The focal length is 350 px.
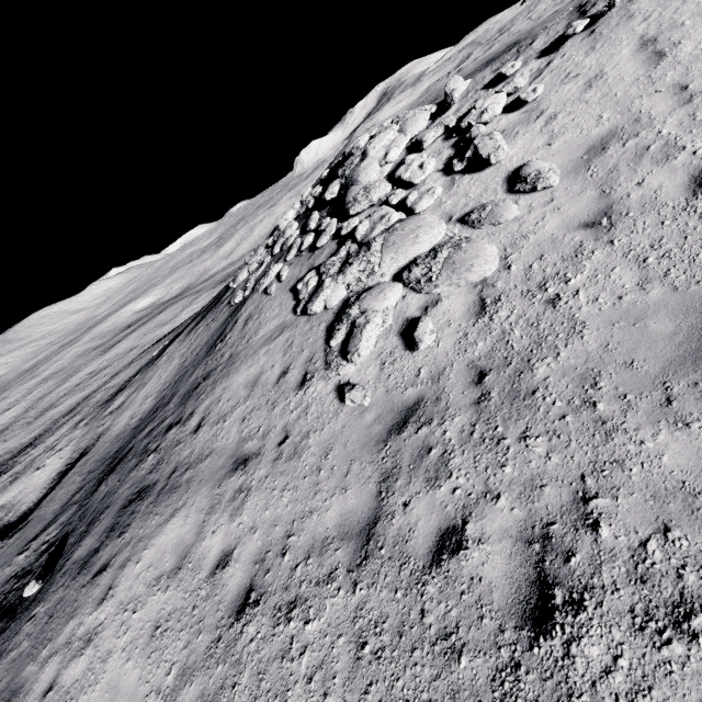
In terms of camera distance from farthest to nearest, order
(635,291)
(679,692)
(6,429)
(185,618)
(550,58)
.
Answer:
(6,429) → (550,58) → (185,618) → (635,291) → (679,692)

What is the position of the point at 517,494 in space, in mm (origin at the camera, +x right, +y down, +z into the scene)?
(1852, 1595, 3912)

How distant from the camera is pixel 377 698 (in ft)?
11.5

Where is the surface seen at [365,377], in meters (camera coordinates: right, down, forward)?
(0.29, 0.52, 6.83)

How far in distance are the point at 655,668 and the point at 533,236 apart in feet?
18.7

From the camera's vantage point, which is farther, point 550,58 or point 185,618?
point 550,58

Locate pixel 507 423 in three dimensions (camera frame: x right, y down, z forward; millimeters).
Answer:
(2006, 936, 4504)

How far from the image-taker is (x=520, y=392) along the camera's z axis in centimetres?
467

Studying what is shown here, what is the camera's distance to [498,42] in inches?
826

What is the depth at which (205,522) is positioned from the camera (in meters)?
6.97

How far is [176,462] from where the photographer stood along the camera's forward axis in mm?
9648

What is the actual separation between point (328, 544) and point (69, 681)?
221 inches

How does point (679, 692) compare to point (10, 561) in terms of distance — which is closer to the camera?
point (679, 692)

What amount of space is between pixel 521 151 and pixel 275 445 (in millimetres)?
8191

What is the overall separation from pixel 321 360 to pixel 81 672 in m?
6.98

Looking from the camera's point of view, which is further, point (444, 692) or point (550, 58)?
point (550, 58)

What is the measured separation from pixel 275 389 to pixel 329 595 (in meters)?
4.97

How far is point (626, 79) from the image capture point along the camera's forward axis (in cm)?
681

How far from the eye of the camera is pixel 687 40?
6.41 meters

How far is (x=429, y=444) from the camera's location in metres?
5.04

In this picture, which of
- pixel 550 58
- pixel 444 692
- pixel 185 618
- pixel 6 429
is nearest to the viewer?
pixel 444 692

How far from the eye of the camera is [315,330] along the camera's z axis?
9016 millimetres

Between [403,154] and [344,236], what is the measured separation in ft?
10.7
